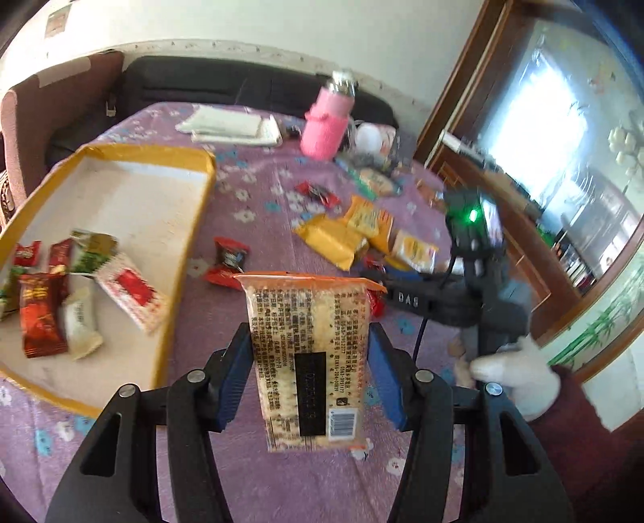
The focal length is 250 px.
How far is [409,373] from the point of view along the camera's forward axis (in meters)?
0.078

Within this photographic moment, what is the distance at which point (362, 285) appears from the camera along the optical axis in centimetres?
11.4

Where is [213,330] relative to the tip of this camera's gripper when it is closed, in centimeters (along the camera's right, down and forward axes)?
(-7.8, 2.0, 5.6)

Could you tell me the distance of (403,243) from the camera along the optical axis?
33.3cm

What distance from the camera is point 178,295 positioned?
17.0 cm

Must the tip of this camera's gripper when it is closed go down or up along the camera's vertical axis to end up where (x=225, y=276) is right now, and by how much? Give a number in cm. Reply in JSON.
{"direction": "up", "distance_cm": 2.4}

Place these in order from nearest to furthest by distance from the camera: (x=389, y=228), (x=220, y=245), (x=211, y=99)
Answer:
(x=220, y=245), (x=389, y=228), (x=211, y=99)

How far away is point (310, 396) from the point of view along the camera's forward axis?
0.366ft

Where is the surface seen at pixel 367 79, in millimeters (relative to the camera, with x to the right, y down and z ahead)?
(405, -1298, 1363)

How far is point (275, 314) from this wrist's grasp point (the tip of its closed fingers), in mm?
27

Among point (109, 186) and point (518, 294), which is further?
point (109, 186)

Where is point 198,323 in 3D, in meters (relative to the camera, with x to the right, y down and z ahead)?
(-0.092, 0.049, 0.186)

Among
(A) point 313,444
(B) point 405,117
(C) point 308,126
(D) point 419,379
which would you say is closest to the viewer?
(D) point 419,379

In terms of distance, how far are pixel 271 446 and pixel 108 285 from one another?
0.172 m

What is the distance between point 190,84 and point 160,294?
58.20 inches

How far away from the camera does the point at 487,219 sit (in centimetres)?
13.6

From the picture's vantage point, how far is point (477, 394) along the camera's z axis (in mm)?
66

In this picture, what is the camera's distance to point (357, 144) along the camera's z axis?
1.983ft

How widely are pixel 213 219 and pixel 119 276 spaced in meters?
0.134

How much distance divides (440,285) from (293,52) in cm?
172.7

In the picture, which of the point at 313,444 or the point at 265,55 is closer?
the point at 313,444

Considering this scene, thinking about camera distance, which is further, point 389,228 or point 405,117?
point 405,117

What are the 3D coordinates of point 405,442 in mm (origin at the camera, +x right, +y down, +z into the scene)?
(84, 156, 164)

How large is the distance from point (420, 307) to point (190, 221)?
24.3 cm

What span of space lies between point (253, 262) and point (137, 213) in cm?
15.4

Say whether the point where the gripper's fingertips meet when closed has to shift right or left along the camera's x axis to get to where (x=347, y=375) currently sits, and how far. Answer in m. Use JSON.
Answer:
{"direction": "right", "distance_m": 0.019}

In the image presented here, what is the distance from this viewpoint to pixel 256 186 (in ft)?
1.101
